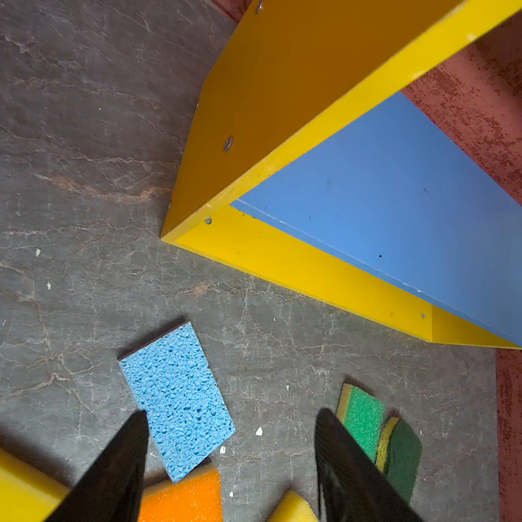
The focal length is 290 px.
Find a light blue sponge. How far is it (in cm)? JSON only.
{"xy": [169, 376], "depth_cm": 28.8}
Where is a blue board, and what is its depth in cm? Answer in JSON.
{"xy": [386, 196], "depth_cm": 28.3}
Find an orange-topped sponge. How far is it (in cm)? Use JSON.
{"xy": [189, 501], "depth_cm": 27.4}
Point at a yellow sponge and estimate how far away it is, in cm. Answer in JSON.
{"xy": [291, 504], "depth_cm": 33.0}
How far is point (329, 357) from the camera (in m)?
0.410
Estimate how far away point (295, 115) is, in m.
0.135
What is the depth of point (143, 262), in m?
0.303
